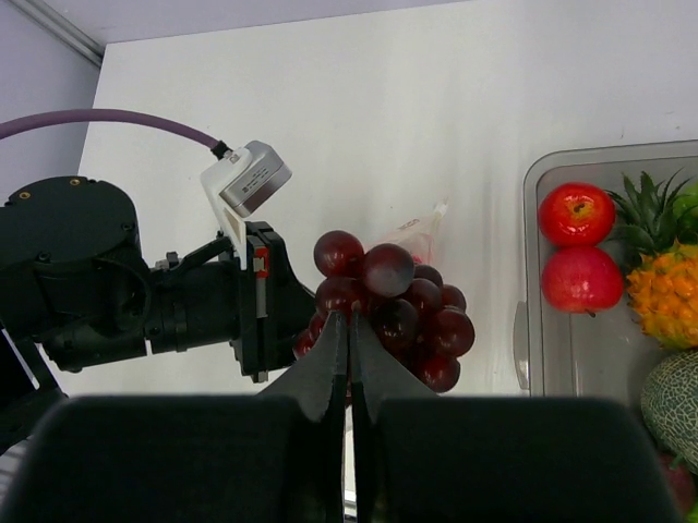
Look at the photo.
Which sits closer to the frame's left border: the red apple at (578, 213) or the round red fruit at (338, 253)?
1) the round red fruit 2) the red apple

1

Suppose I rotate this shot 90° clockwise to make it portrait. Will the netted melon at (670, 389) sit higher or lower in the frame than the round red fruit at (338, 253)?
1) higher 2) lower

2

If the red apple at (578, 213) and the round red fruit at (338, 253) were towed in a line straight toward the camera, would the round red fruit at (338, 253) be in front?
1) yes 2) no

1

Were the photo printed and hung upside down on a wall, which of the netted melon at (670, 389) or the round red fruit at (338, 253) would be seen nearer the ceiling?
1) the netted melon 2) the round red fruit

1

Were the photo printed and hung upside down on a wall, which of the netted melon at (670, 389) or the red apple at (578, 213) would be seen nearer the floor?
1) the netted melon 2) the red apple

2

